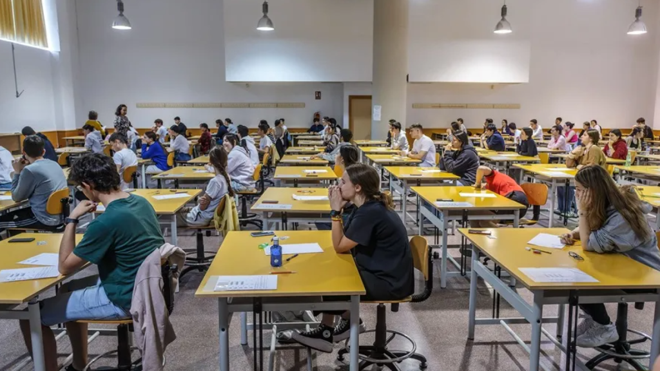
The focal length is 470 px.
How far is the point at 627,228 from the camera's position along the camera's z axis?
2.74m

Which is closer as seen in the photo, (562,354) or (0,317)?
(0,317)

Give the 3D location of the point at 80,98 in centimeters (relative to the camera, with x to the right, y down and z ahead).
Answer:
(-832, -291, 1571)

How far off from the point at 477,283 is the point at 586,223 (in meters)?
1.79

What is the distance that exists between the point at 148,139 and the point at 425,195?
626cm

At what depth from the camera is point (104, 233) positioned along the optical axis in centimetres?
232

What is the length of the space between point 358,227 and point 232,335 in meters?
1.46

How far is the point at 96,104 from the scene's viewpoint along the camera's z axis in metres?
16.2

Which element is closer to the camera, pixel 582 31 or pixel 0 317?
pixel 0 317

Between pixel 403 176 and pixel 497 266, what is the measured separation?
2054 millimetres

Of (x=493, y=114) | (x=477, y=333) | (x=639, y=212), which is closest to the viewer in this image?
(x=639, y=212)

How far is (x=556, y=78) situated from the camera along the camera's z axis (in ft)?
55.3

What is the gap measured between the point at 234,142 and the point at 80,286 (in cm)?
439

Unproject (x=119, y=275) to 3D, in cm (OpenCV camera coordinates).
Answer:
(-108, 46, 243)

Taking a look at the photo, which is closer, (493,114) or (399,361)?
(399,361)

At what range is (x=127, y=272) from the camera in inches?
95.7

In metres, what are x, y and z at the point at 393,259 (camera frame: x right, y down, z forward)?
(0.36, 0.42, 2.66)

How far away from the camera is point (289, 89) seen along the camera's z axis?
54.9ft

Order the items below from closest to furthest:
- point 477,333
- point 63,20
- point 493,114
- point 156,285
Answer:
point 156,285 → point 477,333 → point 63,20 → point 493,114

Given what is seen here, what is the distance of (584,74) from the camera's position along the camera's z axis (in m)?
16.8

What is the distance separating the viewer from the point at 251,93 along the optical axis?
16609mm

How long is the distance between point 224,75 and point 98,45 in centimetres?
423

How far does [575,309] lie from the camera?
8.80 feet
